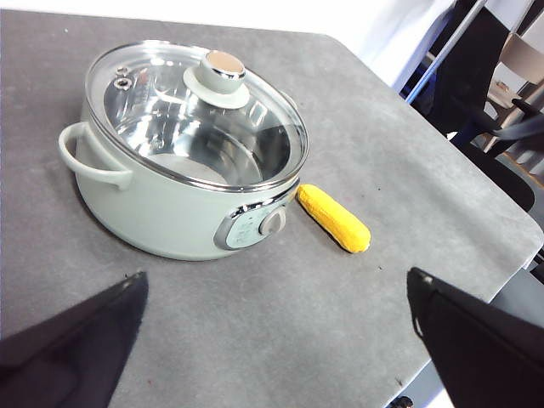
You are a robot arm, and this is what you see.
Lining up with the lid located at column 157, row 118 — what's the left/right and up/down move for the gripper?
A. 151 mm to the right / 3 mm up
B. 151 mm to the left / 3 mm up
B

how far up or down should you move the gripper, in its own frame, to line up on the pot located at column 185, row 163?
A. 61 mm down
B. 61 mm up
A

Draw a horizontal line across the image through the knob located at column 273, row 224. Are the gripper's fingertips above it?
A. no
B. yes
A

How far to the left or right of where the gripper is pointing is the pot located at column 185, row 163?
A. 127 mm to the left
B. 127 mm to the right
A

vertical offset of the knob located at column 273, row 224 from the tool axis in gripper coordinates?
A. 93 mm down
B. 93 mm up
A

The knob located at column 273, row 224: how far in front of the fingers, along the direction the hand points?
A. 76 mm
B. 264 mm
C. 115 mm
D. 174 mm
B

